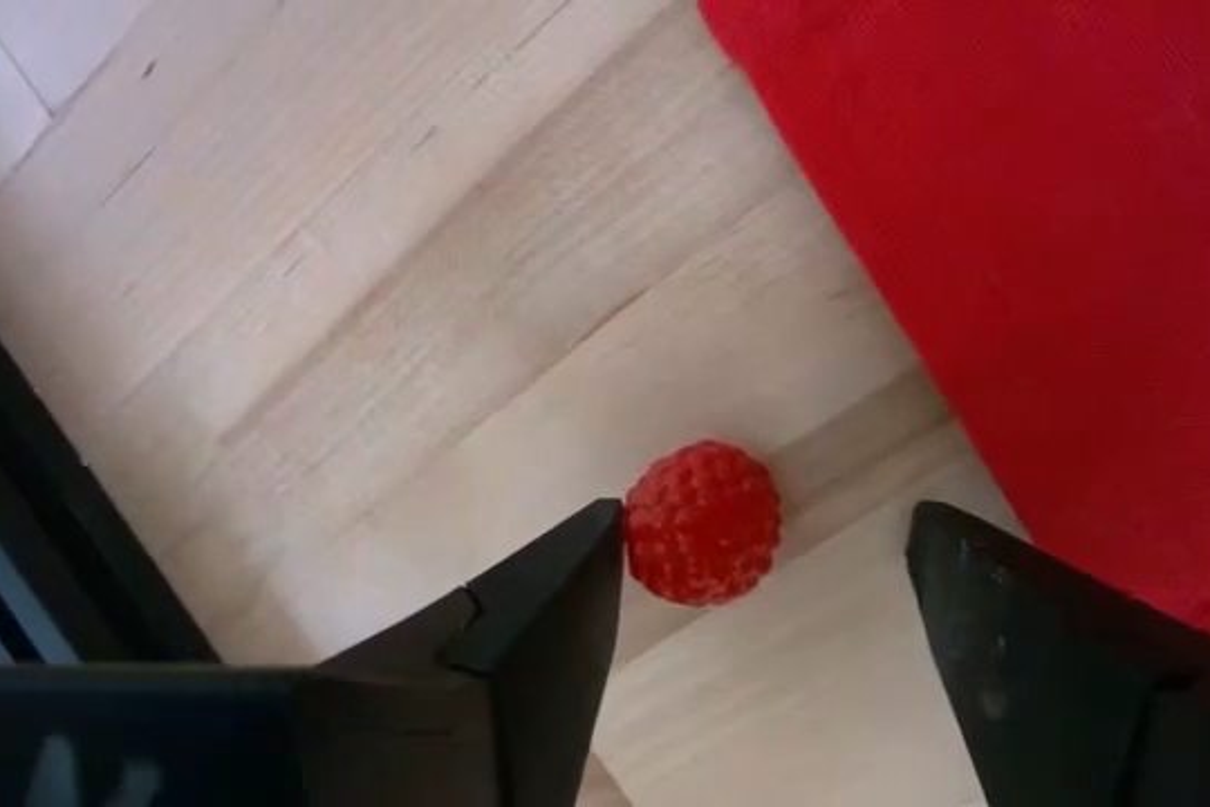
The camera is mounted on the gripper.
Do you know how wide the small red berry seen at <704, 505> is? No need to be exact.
Approximately 2 centimeters.
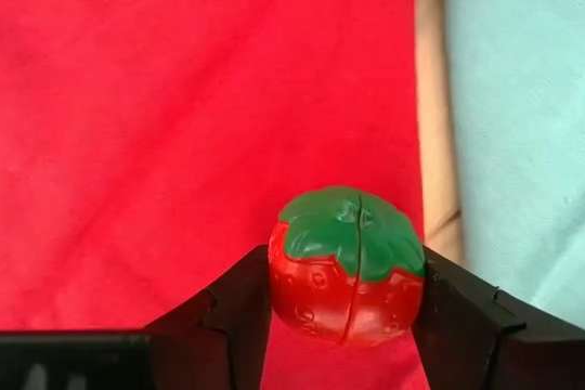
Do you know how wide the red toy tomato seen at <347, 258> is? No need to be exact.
Approximately 4 centimeters.
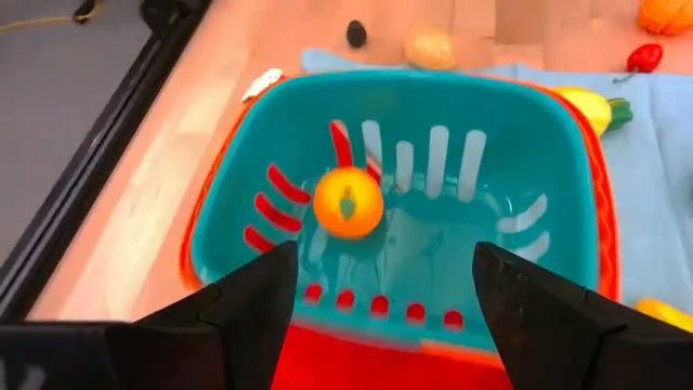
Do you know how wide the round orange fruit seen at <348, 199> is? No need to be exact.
Approximately 5 centimeters.
